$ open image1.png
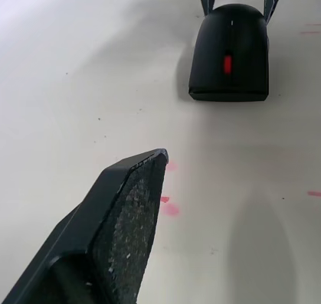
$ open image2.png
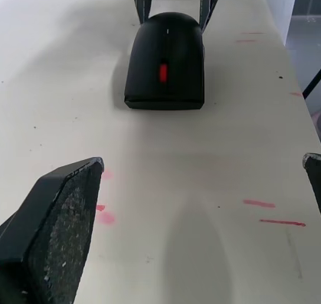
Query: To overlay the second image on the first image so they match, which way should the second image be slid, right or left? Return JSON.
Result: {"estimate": "right"}
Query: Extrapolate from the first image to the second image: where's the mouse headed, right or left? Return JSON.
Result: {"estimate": "left"}
